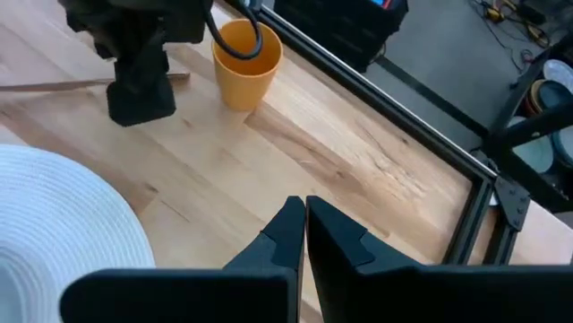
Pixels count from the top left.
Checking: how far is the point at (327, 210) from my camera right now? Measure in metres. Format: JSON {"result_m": 0.090}
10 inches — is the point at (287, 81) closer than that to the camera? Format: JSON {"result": false}
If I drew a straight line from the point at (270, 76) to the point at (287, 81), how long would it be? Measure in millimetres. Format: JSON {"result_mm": 114}
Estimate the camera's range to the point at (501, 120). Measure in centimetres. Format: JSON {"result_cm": 131.8}
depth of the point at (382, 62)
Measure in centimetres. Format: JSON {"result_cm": 154.1}
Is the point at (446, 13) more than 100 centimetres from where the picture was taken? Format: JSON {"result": true}
